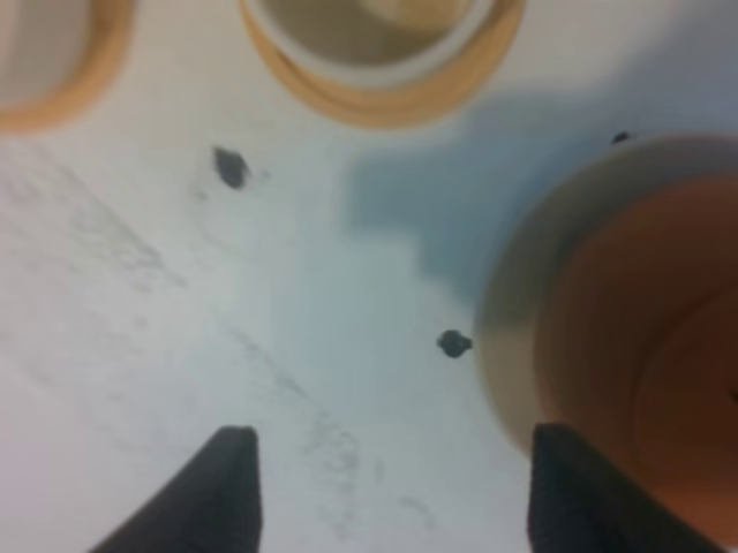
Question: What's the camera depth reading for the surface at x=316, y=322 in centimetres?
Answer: 20.5 centimeters

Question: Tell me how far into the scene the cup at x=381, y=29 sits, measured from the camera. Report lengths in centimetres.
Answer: 17.6 centimeters

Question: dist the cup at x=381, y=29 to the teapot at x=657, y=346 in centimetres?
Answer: 10.0 centimeters

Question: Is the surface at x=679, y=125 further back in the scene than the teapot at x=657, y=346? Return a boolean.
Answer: true

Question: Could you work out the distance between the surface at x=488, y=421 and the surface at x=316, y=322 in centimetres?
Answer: 5.9 centimeters

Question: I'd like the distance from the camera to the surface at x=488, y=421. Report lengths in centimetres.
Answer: 21.1 centimeters

